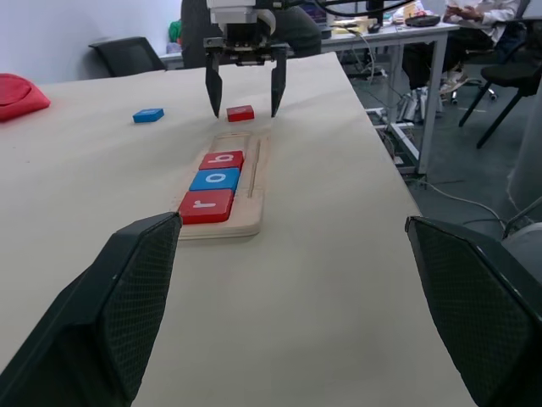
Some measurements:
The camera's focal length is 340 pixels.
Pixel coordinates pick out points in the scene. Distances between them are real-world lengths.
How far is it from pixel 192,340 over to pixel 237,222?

about 0.078 m

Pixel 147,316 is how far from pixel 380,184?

about 0.183 m

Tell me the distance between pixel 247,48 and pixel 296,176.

about 0.192 m

